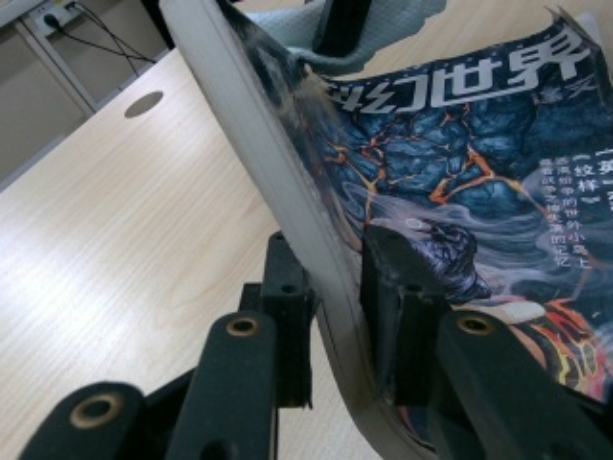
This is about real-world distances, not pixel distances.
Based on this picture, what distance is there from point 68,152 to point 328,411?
40.9 centimetres

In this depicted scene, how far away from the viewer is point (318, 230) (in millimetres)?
87

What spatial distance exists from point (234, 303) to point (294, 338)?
0.137 meters

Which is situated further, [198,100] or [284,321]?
[198,100]

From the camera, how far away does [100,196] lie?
34.4 cm

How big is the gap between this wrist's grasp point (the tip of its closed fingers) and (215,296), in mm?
122

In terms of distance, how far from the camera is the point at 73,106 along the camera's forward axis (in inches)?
55.78

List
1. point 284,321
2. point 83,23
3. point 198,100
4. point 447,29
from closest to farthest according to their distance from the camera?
point 284,321 < point 447,29 < point 198,100 < point 83,23

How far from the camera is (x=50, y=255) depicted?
0.308 meters

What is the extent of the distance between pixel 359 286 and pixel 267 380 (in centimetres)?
4.1

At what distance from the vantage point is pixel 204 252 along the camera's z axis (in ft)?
0.810

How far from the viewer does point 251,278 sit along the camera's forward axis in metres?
0.218

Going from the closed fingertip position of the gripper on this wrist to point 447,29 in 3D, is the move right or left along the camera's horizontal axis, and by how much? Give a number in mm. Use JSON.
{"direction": "right", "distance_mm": 101}

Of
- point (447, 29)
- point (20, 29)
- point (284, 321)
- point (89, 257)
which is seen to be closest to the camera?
point (284, 321)

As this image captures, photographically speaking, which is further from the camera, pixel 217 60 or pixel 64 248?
pixel 64 248

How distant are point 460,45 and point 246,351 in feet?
0.997

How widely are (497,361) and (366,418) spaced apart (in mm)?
40

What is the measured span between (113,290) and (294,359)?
0.209 metres

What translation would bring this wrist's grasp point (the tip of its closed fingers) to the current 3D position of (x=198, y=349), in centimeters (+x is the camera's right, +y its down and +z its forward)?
(-6.0, 5.0, 8.5)

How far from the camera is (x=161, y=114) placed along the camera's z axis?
41.4cm

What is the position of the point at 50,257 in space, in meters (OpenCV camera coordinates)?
(-0.191, 0.021, 0.307)

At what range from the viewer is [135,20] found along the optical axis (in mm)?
1450

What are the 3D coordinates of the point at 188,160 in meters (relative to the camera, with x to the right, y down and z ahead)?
(-0.094, -0.056, 0.330)

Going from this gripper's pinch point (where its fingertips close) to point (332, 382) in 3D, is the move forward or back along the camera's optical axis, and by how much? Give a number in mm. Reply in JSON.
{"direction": "forward", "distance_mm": 51}

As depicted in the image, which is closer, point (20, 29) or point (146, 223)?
point (146, 223)

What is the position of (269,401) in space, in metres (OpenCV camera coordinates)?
(-0.005, 0.022, 0.054)

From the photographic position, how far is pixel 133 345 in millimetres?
216
